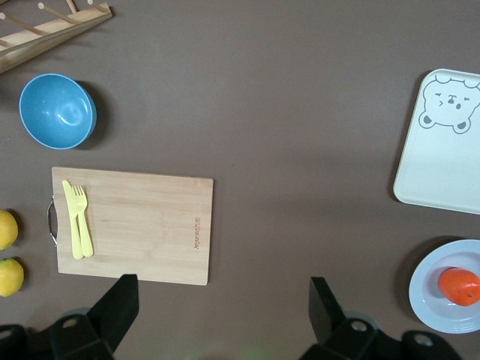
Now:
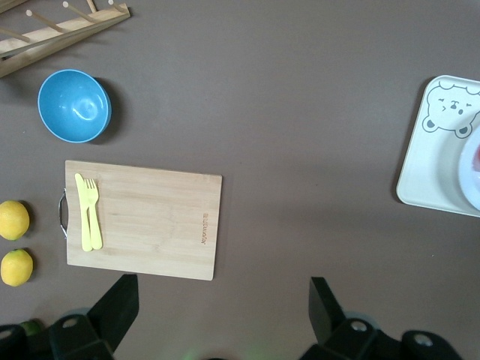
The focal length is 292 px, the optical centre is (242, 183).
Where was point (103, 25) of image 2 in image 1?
[84, 26]
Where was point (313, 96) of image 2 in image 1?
[305, 94]
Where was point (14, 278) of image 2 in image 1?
[4, 288]
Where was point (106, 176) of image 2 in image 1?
[94, 182]
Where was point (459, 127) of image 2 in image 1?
[457, 122]
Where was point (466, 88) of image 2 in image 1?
[463, 81]
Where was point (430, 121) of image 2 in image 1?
[426, 117]
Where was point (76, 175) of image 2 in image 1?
[64, 181]
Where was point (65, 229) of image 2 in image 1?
[55, 237]
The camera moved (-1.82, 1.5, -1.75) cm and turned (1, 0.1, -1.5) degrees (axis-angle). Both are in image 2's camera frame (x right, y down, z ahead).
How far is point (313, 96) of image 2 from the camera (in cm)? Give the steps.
Same point in image 1: (305, 94)
Lens distortion: small
With the camera's turn undone = (305, 94) rotated by (-1, -0.1, 1.5) degrees = (306, 101)
Parallax in x = 306 - 313 = -7 px, too small to triangulate
Estimated depth ~ 58.6 cm
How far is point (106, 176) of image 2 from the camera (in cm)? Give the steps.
Same point in image 1: (94, 182)
Lens distortion: small
With the camera's turn undone = (94, 182) rotated by (-1, -0.1, 1.5) degrees = (93, 183)
Parallax in x = 93 - 106 = -13 px
Pixels from centre = 93 - 242 = -149 px
Depth = (focal length * move right - pixels from centre * move ahead) / parallax = (292 * (-1.82) - (-149) * (-1.75)) / (-13) = (-531.44 - 260.75) / (-13) = -792.19 / (-13) = 60.9 cm
